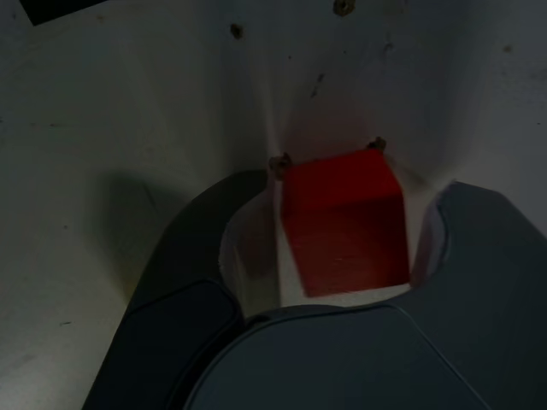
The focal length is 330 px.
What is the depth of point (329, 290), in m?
0.12
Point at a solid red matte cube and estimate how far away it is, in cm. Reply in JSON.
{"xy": [343, 208], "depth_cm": 10.6}
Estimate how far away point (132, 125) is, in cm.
13.8
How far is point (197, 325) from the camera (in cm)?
6.7
